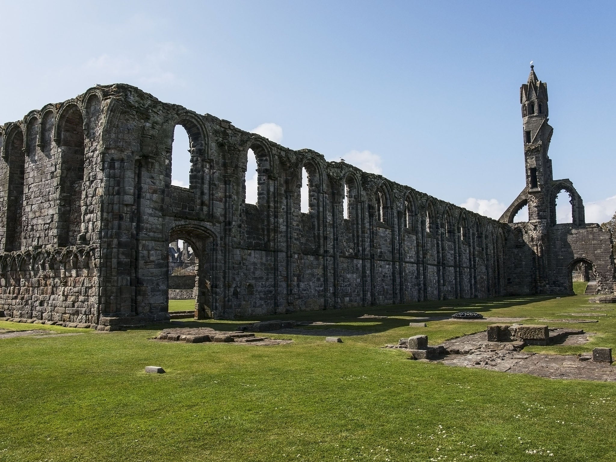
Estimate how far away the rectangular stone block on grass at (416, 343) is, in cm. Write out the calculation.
Edges: (407, 342), (427, 342)
True size ≈ 37.4 cm
Apparent size = 427 − 407 = 20 px
Focal length ≈ 510 px
Depth = focal length × true size ÷ apparent size = 510 × 37.4 ÷ 20 = 953.7 cm
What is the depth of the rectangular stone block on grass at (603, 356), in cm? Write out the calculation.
Edges: (592, 355), (611, 355)
True size ≈ 31.1 cm
Apparent size = 611 − 592 = 19 px
Depth = focal length × true size ÷ apparent size = 510 × 31.1 ÷ 19 = 834.8 cm
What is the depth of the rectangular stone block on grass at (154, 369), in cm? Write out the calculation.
Edges: (144, 369), (164, 370)
True size ≈ 29.9 cm
Apparent size = √((164 − 144)² + (370 − 369)²) = 20 px
Depth = focal length × true size ÷ apparent size = 510 × 29.9 ÷ 20 = 762.5 cm
